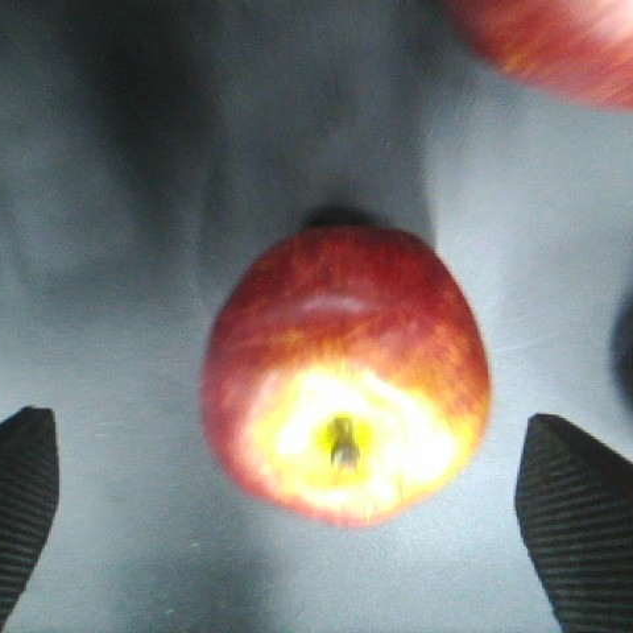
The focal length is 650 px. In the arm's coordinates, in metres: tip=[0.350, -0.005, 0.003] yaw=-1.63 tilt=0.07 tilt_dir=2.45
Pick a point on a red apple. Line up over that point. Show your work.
Red apple: pixel (346, 377)
Spot straight below the gripper: (307, 379)
Error right in the picture ≈ 0.009 m
Error up in the picture ≈ 0.001 m
Picture right, in the arm's axes = (cos(yaw), sin(yaw)) = (cos(-1.63), sin(-1.63)) = (-0.059, -0.998)
Picture up, in the arm's axes = (-sin(yaw), cos(yaw)) = (0.998, -0.059)
Move = error right × picture right + error up × picture up = 0.009 × (-0.059, -0.998) + 0.001 × (0.998, -0.059) = (0.000, -0.009) m
New position = tip + move = (0.350, -0.005) + (0.000, -0.009) = (0.350, -0.014) m
Distance to move = √(0.000² + (-0.009)²) = 0.009 m
Lined up already (within 0.02 m)? 0.009 < 0.02, so yes
